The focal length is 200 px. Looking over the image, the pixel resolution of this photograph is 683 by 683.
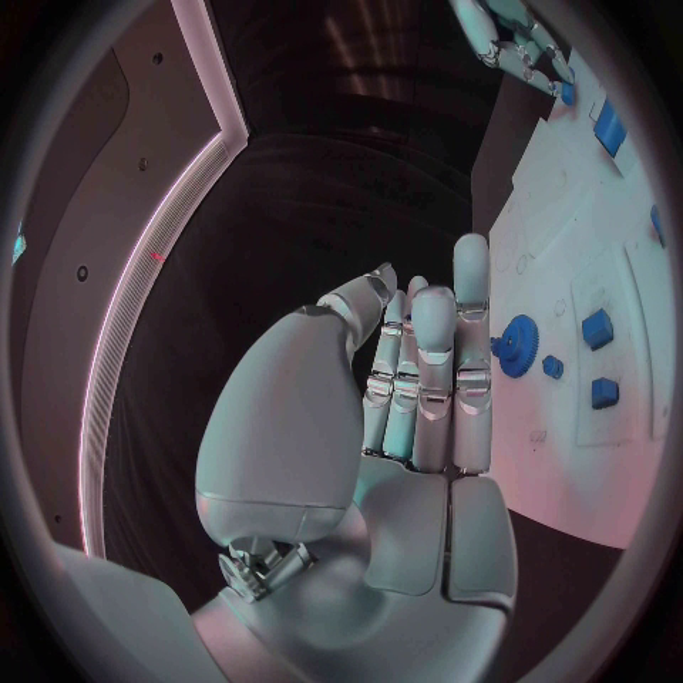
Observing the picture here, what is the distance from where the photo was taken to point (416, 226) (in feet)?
2.49

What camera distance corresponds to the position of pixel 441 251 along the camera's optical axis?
0.72 m

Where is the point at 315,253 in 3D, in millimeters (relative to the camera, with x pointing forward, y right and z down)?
(799, -125, -303)

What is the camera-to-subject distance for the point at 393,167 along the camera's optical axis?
2.718 ft

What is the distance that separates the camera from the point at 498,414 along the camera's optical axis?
189 millimetres

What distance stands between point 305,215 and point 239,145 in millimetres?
981

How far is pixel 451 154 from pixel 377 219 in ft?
1.98

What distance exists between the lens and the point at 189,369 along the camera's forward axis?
0.75m

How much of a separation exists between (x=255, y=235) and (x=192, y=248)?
0.48 metres

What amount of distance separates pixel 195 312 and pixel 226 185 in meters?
0.77

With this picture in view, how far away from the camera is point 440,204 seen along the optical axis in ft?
2.50

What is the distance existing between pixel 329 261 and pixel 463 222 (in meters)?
0.64

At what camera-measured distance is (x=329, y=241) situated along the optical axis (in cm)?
80.1

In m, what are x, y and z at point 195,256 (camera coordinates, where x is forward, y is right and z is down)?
(0.901, -0.872, -0.400)

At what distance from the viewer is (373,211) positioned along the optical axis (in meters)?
0.80

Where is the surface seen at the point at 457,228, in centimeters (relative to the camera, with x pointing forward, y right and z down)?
(73.2, 51.0, -41.1)

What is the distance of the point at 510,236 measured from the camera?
0.720 feet

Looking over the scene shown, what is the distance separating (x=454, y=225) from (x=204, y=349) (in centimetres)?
123.6
